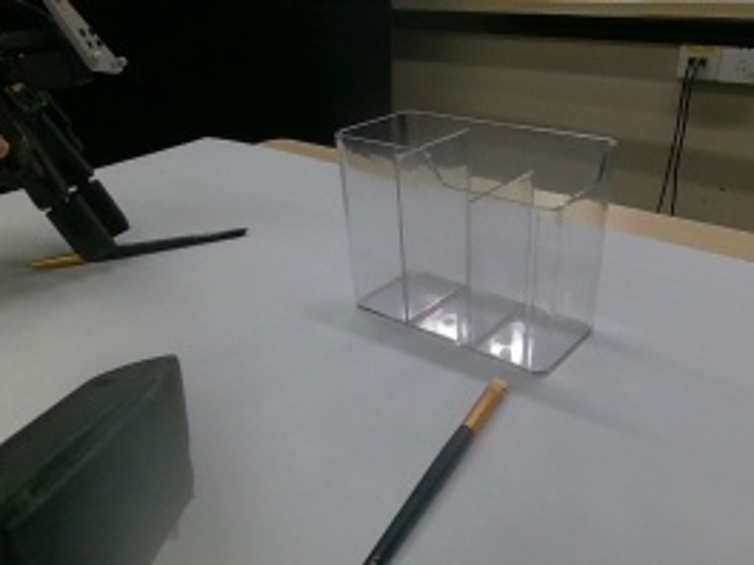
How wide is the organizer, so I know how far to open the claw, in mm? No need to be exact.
132
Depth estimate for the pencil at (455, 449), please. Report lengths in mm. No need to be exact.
251
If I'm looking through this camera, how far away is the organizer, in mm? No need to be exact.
273
